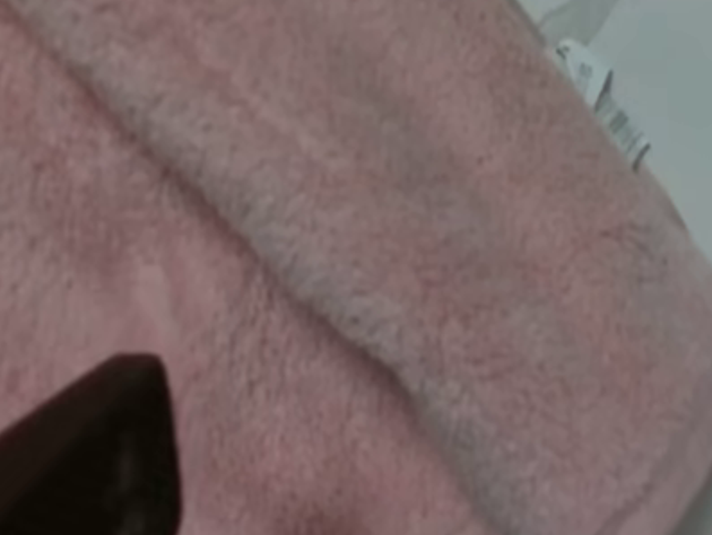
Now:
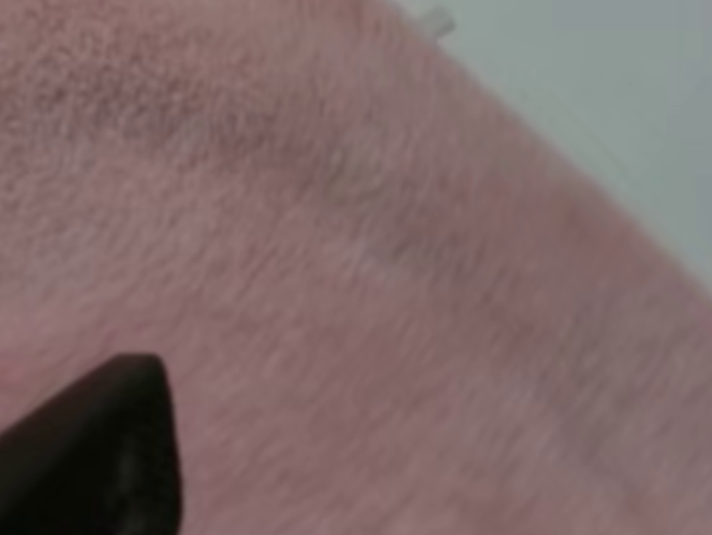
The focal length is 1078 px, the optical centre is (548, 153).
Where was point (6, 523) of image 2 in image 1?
on the gripper
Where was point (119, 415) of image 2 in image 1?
on the gripper
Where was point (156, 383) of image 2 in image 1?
on the gripper
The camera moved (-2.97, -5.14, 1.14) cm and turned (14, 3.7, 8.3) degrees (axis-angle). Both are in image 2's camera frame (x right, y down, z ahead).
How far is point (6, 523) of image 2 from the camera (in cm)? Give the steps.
In image 1: it moves with the camera, so can't triangulate
Depth by eye ≈ 8.6 cm
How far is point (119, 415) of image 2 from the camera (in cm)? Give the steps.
In image 1: it moves with the camera, so can't triangulate
Depth by eye ≈ 10.4 cm
